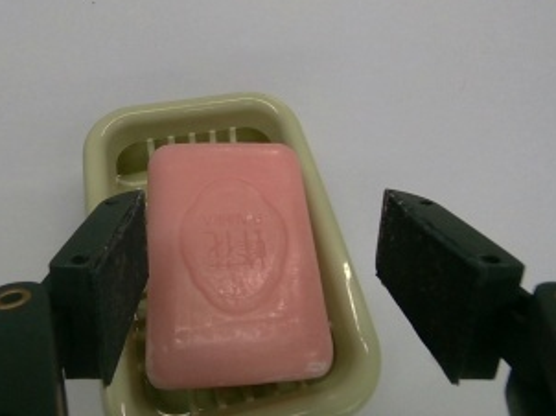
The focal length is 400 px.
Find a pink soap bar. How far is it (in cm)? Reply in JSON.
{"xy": [238, 324], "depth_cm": 11.1}
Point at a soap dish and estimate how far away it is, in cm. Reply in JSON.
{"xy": [245, 116], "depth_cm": 16.7}
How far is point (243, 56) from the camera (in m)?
0.22
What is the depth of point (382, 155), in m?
0.19
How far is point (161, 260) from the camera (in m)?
0.12
